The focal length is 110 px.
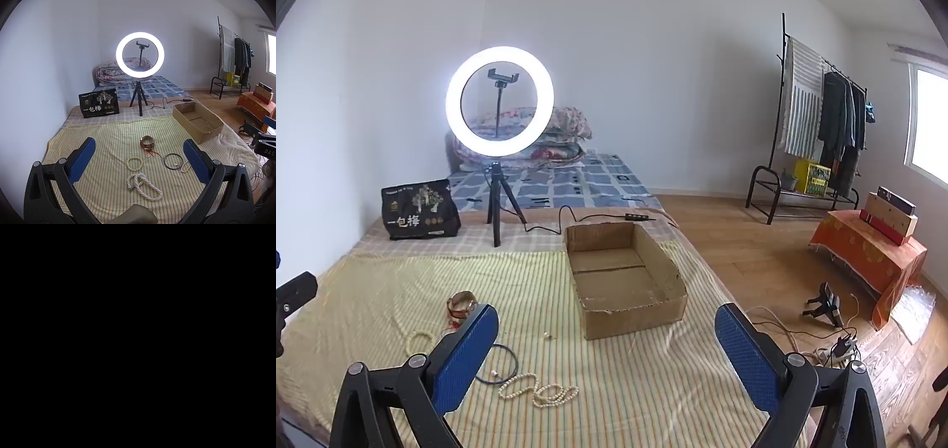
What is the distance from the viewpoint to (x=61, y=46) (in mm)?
459

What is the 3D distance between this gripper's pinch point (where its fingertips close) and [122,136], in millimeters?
342

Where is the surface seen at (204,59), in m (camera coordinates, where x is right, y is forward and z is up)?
(1.345, 1.705, 1.008)

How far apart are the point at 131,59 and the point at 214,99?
1580 millimetres

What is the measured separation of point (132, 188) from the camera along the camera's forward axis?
0.806ft

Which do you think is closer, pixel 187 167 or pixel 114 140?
pixel 187 167

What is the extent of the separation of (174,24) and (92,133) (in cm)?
203.6

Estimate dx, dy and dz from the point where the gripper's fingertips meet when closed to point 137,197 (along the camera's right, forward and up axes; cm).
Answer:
(-0.4, 8.8, -21.2)

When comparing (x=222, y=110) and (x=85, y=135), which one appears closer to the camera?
(x=85, y=135)

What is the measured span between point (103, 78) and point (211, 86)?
6.570 feet

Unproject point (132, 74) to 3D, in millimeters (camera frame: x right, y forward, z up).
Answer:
(-34, 563, 187)

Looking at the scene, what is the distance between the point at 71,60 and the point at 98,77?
549mm

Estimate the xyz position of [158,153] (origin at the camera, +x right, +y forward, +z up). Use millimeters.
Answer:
(72, 362, -163)

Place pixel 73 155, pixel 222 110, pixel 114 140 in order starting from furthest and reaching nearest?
1. pixel 222 110
2. pixel 114 140
3. pixel 73 155

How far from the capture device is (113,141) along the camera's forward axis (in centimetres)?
42.5

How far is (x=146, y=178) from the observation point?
0.907 feet

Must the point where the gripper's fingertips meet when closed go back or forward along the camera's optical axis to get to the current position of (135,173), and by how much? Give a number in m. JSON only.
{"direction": "forward", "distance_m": 0.165}

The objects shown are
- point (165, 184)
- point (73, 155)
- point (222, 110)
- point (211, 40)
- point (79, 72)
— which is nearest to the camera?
point (73, 155)

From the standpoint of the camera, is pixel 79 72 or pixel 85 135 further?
pixel 79 72

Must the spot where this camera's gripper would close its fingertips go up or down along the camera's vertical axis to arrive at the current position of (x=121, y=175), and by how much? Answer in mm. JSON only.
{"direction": "down", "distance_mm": 179}

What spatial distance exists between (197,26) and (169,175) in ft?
7.72

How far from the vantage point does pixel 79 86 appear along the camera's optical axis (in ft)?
2.70

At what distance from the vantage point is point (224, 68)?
1423 millimetres

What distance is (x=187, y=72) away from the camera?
72.18 inches

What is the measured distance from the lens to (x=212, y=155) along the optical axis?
311 mm

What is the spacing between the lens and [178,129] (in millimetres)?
472

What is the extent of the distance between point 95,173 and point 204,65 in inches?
93.87
